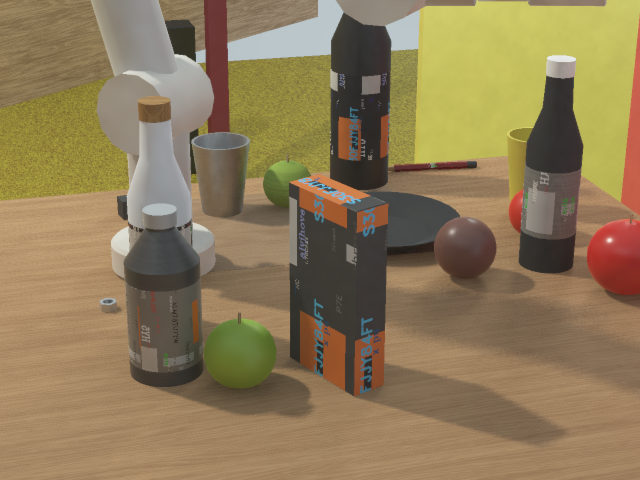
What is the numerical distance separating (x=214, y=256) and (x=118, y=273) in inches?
4.15

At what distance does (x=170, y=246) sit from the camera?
1.083m

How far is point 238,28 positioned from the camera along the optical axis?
634.9cm

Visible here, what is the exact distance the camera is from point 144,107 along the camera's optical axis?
1.133 metres

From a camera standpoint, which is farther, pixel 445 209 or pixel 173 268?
pixel 445 209

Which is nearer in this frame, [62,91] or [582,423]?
[582,423]

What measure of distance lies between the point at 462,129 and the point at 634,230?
1.899 metres

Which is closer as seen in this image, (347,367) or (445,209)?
(347,367)

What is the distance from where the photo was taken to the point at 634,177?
1.783 meters

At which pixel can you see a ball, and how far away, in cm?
[465, 247], 130.2 cm

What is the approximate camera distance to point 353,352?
1086mm

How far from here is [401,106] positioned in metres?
5.235

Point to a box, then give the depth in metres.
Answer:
(338,282), 1.080 metres

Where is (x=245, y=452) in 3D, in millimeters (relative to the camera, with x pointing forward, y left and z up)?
(1016, 61, -173)

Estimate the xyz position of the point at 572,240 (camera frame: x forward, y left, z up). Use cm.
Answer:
(135.4, -27.4, -0.1)

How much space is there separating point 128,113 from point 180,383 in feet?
0.991

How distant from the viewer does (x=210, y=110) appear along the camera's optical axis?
1326 mm

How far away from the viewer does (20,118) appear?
5052mm

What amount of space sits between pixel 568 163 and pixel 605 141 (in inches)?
80.21
